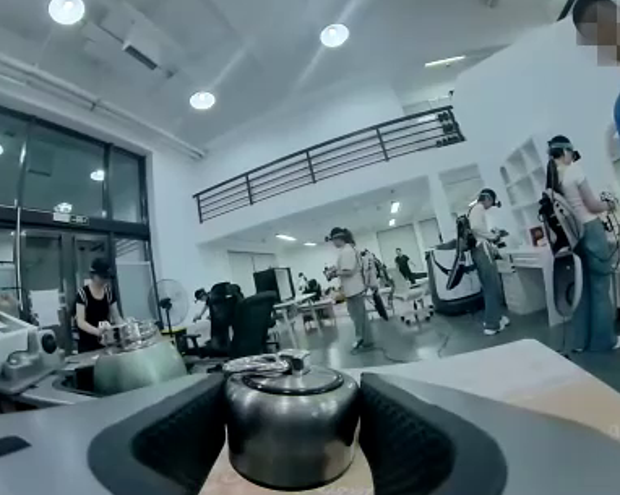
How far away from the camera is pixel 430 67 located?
16.229 feet

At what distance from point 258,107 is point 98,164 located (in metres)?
3.765

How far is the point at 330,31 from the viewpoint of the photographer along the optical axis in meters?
3.460

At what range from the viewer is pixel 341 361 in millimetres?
2686

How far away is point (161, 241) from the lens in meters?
4.659

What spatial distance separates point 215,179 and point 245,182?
3.431 ft

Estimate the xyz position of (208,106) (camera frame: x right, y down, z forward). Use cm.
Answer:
(-210.8, -300.9, 451.4)

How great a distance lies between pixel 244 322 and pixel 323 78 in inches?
218.99

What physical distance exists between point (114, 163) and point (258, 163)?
3.191 meters

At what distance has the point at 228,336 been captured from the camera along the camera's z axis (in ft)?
8.327

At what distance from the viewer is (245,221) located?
208.18 inches

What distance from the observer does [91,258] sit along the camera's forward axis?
329.8 centimetres

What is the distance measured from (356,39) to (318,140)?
2.263 metres

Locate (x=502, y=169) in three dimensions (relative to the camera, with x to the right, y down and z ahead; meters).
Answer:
(2.534, -1.027, 2.706)

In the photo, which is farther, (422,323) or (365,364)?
(422,323)

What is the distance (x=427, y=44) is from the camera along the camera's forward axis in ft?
14.065

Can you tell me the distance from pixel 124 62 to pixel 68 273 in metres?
3.819

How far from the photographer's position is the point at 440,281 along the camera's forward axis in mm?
3448

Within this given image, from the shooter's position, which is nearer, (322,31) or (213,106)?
(322,31)

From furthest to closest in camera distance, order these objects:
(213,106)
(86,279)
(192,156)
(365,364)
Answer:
(192,156)
(213,106)
(86,279)
(365,364)

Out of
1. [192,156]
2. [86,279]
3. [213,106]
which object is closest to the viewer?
[86,279]

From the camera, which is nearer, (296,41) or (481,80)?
(481,80)

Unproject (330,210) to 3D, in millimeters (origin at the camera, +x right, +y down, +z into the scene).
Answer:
(432, -794, 5148)
